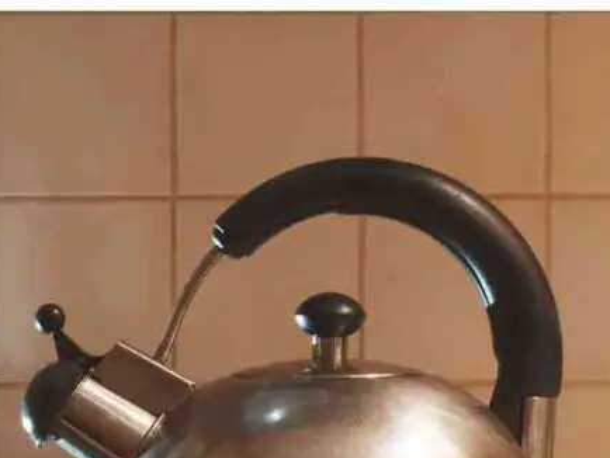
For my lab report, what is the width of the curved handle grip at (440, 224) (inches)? 1.1
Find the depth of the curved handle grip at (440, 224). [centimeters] 125.2
